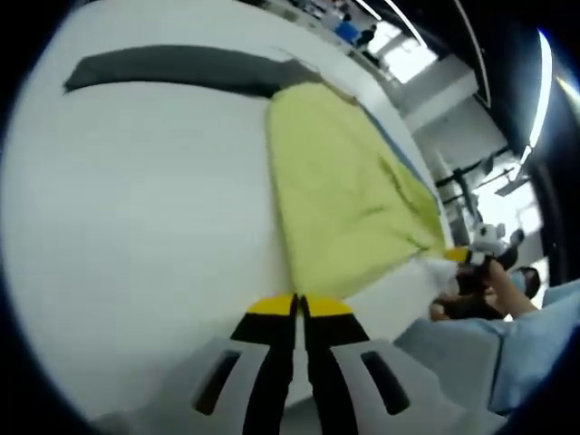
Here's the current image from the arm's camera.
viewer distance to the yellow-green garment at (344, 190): 0.210 m.
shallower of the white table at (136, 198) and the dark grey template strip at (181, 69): The white table.
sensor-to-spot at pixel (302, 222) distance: 0.167 m.
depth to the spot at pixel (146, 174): 0.109 m.
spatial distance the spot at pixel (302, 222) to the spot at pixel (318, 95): 0.248 m.
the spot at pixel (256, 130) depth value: 0.186 m.
